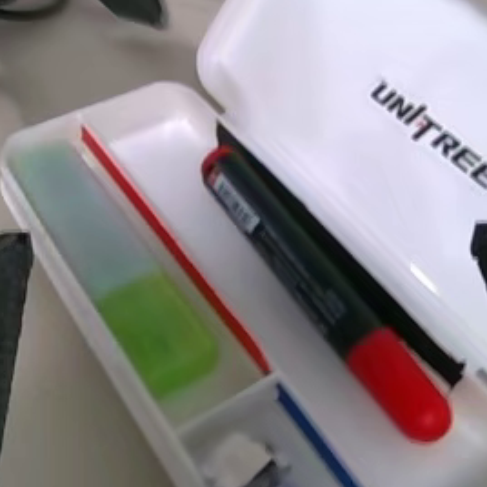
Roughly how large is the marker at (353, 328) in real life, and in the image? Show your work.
True size ~ 12.7 cm
Opposite edges: (209, 155), (442, 435)
Apparent size = sqrt((442 - 209)**2 + (435 - 155)**2) = 364 px
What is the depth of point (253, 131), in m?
0.286
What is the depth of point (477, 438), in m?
0.209
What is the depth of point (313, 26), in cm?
26.7
